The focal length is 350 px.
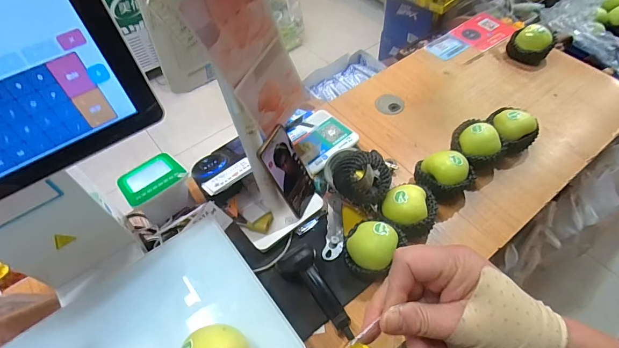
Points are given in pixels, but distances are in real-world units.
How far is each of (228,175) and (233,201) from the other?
1.94 inches

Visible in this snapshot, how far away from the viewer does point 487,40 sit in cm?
93.0

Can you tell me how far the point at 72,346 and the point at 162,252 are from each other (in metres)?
0.152

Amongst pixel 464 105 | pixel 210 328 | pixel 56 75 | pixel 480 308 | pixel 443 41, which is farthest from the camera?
pixel 443 41

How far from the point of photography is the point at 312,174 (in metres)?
0.670

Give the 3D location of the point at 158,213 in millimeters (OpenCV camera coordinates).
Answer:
(-273, 71, 626)

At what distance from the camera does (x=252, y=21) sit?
41.3 cm

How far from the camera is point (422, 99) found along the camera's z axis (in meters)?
0.831

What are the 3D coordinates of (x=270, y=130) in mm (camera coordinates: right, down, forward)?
(-61, -68, 546)

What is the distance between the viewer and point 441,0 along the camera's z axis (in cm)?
106.5

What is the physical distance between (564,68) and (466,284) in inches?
34.30

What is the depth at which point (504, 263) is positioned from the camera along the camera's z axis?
727mm

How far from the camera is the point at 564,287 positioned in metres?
1.424

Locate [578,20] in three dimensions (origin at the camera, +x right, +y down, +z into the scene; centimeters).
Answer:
(72.4, -41.3, 93.1)

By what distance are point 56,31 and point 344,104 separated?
2.065 feet

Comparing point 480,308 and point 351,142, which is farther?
point 351,142

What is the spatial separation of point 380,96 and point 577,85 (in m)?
0.457

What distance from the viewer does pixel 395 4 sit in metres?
1.200

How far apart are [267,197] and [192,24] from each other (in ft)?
1.069

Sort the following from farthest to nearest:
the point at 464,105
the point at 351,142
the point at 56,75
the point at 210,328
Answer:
the point at 464,105 → the point at 351,142 → the point at 210,328 → the point at 56,75

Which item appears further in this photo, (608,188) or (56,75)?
(608,188)

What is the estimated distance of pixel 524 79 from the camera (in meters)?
0.847

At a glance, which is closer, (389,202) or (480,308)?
(480,308)
